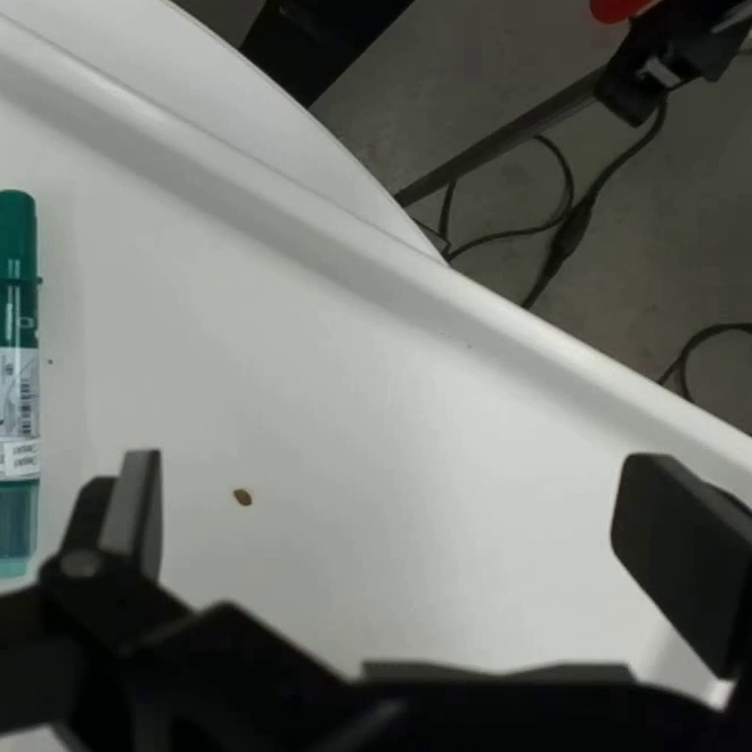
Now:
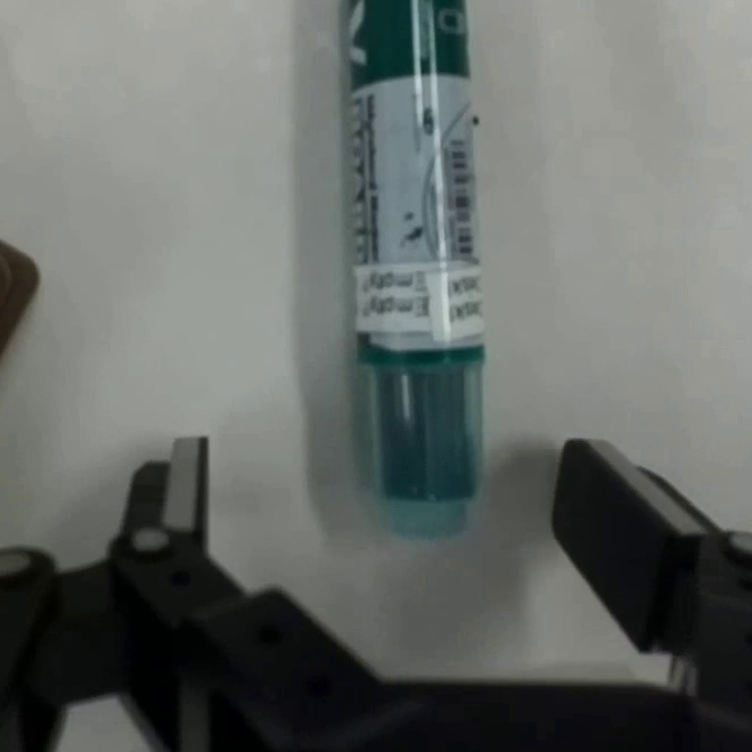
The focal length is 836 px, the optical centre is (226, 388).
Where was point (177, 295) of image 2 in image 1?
out of view
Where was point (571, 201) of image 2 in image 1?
[96, 407]
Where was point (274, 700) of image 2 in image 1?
on the gripper
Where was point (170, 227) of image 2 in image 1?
out of view
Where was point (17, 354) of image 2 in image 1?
out of view
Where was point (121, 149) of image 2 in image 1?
out of view
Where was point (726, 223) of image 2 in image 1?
[172, 423]
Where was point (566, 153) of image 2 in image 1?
[95, 383]
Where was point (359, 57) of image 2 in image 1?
out of view
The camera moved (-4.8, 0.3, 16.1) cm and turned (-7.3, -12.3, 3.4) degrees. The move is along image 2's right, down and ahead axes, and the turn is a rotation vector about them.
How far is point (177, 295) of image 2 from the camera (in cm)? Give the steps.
In image 1: out of view, so can't triangulate
Depth ≈ 17.0 cm
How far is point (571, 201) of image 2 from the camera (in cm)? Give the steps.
In image 1: (96, 407)
Lens distortion: small
Corrected for the turn = (96, 407) rotated by (7.3, 12.3, -3.4) degrees = (275, 302)
Parallax in x = 275 − 571 = -296 px
Pixels from centre = 275 − 226 = 49 px
Depth = (focal length × move right − pixels from centre × move ahead) ÷ parallax = (836 × (-4.8) − 49 × 16.1) ÷ (-296) = (-4012.8 − 788.9) ÷ (-296) = -4801.7 ÷ (-296) = 16.2 cm
